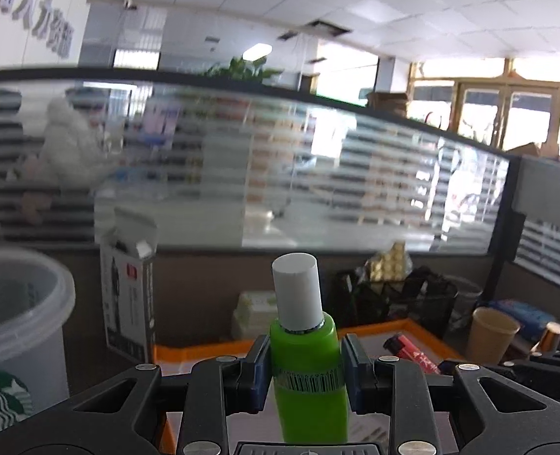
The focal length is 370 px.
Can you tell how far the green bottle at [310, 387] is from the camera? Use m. 0.12 m.
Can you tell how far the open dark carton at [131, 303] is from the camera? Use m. 0.39 m.
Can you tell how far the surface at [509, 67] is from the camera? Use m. 3.67 m.
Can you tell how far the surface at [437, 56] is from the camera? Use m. 4.60 m.
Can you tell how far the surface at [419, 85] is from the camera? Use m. 5.11 m.
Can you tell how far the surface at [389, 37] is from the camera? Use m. 4.34 m.
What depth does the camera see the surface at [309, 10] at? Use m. 3.93 m.
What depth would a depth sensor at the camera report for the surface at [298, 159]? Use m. It's about 0.48 m away.
